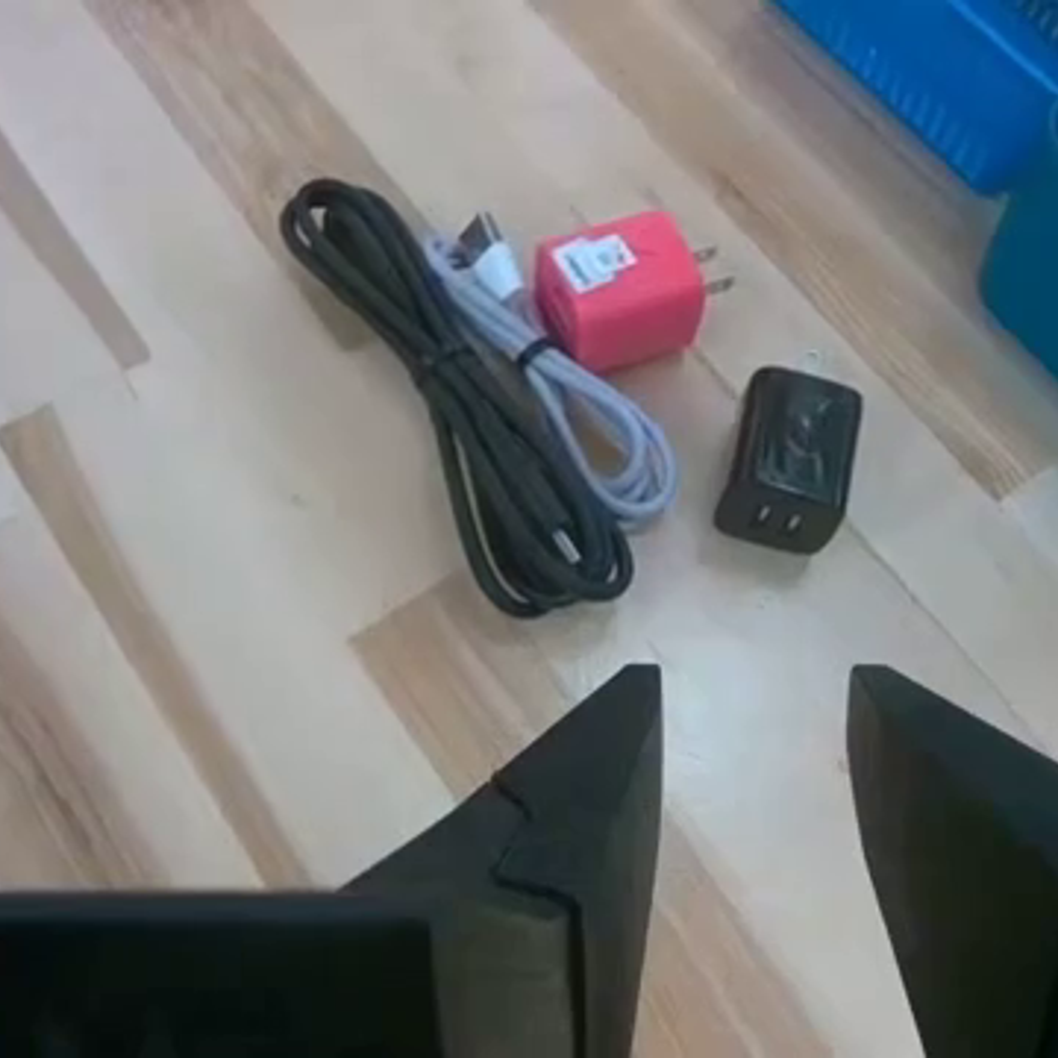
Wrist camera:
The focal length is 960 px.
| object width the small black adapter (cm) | 3.1 |
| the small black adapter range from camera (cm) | 24.9 |
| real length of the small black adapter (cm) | 4.7 |
